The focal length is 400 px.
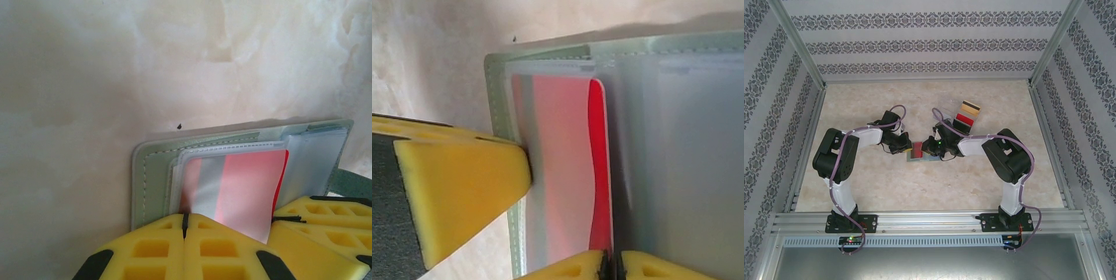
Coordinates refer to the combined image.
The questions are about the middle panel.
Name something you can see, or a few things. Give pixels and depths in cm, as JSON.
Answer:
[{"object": "red card", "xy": [561, 166], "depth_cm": 11.6}]

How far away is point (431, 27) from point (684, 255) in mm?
154

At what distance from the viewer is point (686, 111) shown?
73 millimetres

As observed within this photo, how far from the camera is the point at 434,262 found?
10.9cm

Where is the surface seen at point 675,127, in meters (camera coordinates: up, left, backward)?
(0.002, -0.023, -0.076)

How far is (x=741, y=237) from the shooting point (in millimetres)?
67

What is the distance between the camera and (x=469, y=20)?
15.3cm

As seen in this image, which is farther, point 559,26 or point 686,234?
point 559,26

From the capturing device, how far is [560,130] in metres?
0.113

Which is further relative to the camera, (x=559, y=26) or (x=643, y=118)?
(x=559, y=26)

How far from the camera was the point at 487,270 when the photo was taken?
20.1 centimetres

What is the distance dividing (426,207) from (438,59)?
0.323 feet

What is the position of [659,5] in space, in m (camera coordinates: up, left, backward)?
(0.028, -0.021, -0.080)

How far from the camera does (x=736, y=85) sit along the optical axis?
6.3cm

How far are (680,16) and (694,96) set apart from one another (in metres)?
0.018

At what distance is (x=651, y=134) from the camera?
0.268 ft

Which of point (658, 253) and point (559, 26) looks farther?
point (559, 26)

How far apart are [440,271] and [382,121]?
0.165m
